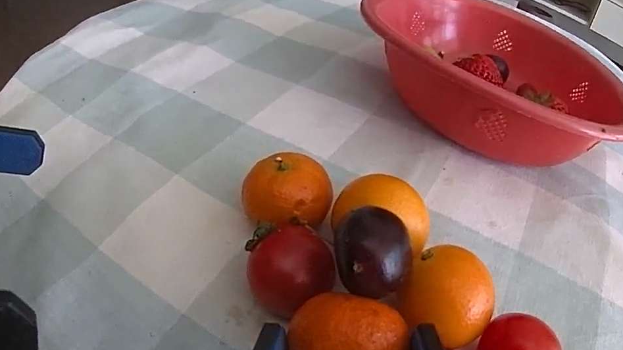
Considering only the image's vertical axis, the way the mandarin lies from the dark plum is up.
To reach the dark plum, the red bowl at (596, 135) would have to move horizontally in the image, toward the left.
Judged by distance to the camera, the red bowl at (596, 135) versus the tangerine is farther.
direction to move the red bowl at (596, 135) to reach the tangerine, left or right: left
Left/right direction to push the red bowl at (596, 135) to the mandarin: left.
